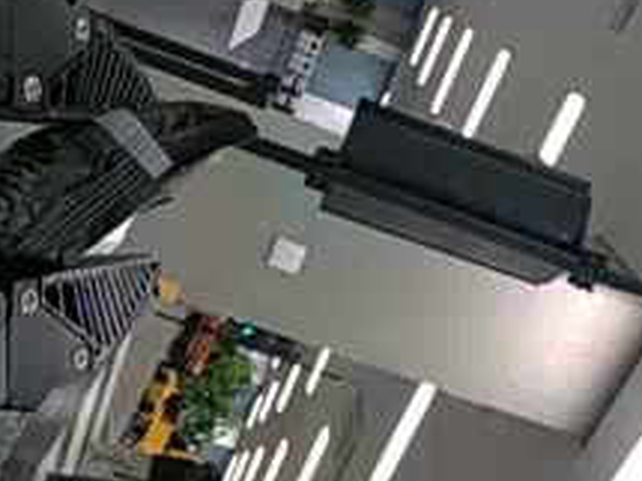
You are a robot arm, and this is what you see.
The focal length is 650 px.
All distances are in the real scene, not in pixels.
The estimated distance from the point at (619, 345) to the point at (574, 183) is 117 centimetres.
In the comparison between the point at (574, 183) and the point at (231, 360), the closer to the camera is the point at (574, 183).
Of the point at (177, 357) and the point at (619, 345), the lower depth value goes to the point at (619, 345).
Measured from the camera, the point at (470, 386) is 270 centimetres away.
